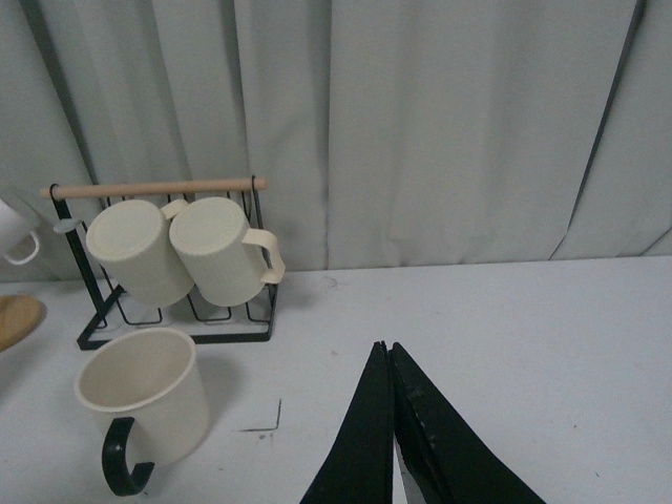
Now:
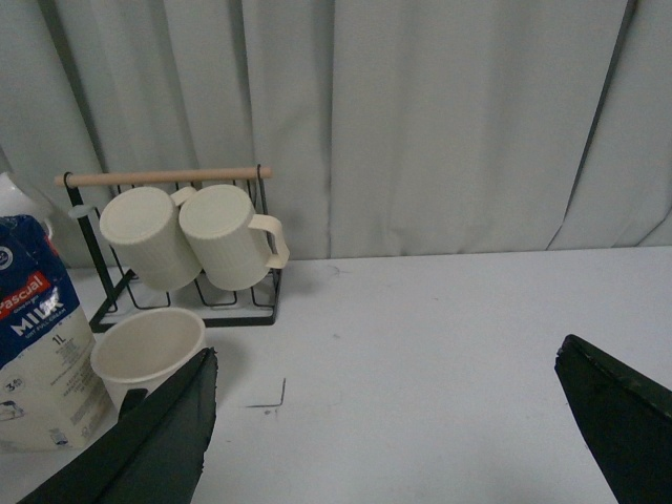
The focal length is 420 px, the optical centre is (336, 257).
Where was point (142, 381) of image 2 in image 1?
[129, 409]
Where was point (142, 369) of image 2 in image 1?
[129, 395]
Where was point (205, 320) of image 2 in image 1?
[197, 338]
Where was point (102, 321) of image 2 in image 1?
[91, 338]
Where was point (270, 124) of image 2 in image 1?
[265, 133]
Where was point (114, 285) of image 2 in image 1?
[104, 299]
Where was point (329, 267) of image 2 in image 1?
[326, 278]
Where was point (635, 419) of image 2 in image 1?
on the gripper
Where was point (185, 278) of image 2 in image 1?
[176, 294]
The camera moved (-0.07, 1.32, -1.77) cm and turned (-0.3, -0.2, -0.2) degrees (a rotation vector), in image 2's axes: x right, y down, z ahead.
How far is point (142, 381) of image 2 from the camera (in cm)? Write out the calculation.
Same point in image 1: (129, 409)
Lens distortion: small
With the camera's turn undone = (129, 409) rotated by (0.3, 0.2, 0.2) degrees = (131, 406)
Disparity in y = 406 - 381 = 25 px
Pixels from centre = 406 - 257 = 149 px
Depth = (focal length · move down - pixels from centre · move ahead) / disparity = (420 · 1.32 - 149 · (-1.77)) / 25 = (554.4 - (-263.73)) / 25 = 818.13 / 25 = 32.7 cm
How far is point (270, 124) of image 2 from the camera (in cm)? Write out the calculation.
Same point in image 1: (265, 133)
Lens distortion: small
With the camera's turn undone = (265, 133) rotated by (0.3, 0.2, 0.2) degrees = (267, 130)
Disparity in y = 130 - 124 = 6 px, too small to triangulate
Depth by eye ≈ 49.3 cm
